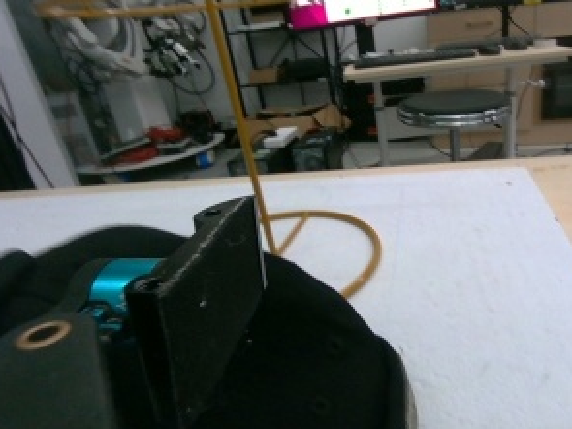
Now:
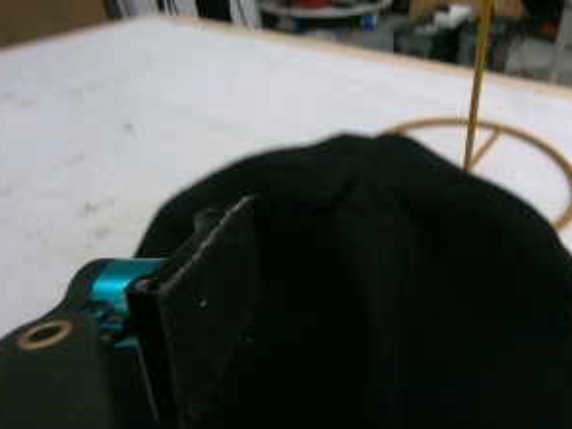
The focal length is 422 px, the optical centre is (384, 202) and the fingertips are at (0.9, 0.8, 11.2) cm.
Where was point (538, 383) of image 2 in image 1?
[308, 414]
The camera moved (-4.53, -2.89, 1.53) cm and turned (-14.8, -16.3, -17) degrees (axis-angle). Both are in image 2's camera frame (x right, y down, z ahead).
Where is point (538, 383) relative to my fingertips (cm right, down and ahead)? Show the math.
In image 1: (308, 414)
Lens distortion: small
With the camera's turn undone = (308, 414) rotated by (14.8, 16.3, 17) degrees = (392, 277)
Disparity in x = 392 - 538 = -146 px
Pixels from centre = 392 - 384 = 8 px
Depth = (focal length * move right - pixels from centre * move ahead) / disparity = (422 * (-4.53) - 8 * 1.53) / (-146) = (-1911.66 - 12.24) / (-146) = -1923.9 / (-146) = 13.2 cm
Right of the camera = (x - centre x) * depth / focal length = (538 - 384) * 13.2 / 422 = 4.8 cm
Down from the camera = (y - centre y) * depth / focal length = (383 - 202) * 13.2 / 422 = 5.7 cm
Offset = (right, down, depth) - fingertips = (4.8, 5.7, 13.2) - (0.9, 0.8, 11.2) = (3.9, 4.9, 2.0) cm
Is that point where the fingertips would close? no
